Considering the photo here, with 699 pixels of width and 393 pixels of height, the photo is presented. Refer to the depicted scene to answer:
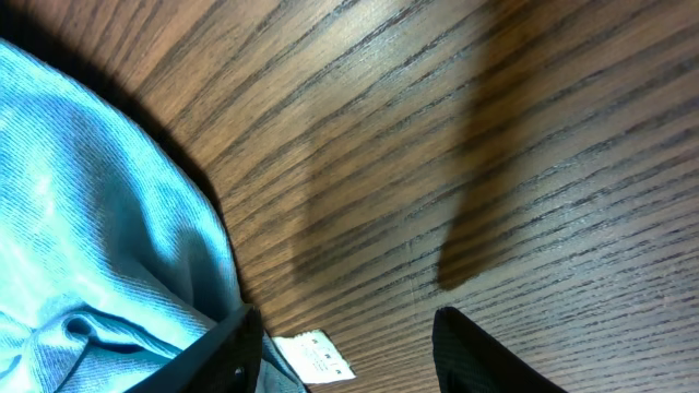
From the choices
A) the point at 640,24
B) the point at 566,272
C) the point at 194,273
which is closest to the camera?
the point at 640,24

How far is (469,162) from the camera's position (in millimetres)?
84

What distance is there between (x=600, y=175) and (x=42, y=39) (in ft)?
0.487

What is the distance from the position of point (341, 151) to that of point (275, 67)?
26 millimetres

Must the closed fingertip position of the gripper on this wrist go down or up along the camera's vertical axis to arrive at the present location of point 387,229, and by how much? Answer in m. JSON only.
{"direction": "up", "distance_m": 0.025}

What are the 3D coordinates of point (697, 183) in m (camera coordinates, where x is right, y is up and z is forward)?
(0.073, 0.002, 0.073)

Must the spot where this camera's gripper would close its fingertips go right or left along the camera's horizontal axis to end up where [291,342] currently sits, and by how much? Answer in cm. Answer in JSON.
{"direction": "left", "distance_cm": 2.1}

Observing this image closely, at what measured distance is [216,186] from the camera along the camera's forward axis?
10.7 cm

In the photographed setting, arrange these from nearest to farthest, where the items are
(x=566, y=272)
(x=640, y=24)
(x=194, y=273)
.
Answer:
(x=640, y=24)
(x=566, y=272)
(x=194, y=273)

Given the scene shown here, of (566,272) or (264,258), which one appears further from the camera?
(264,258)

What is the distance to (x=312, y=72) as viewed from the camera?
0.273ft

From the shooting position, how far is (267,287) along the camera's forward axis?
0.404 feet

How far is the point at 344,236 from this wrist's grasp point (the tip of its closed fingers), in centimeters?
2.4

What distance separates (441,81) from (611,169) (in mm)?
41

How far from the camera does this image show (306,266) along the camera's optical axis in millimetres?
113

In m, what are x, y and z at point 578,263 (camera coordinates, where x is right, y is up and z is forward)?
(0.058, -0.017, 0.089)

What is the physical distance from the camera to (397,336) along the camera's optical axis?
11.8 cm

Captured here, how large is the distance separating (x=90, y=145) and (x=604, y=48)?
0.119 m

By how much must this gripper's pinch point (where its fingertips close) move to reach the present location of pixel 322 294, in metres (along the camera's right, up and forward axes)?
(-0.008, 0.002, 0.023)

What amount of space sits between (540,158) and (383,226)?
42mm

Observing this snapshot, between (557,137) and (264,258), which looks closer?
(557,137)

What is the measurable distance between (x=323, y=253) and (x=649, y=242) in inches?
3.24

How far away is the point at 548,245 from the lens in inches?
3.48

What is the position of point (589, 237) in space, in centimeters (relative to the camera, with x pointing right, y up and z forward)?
(5.8, -1.0, 8.5)

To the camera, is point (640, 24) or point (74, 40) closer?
point (640, 24)

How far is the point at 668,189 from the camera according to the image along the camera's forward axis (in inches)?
2.95

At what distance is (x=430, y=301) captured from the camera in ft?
0.351
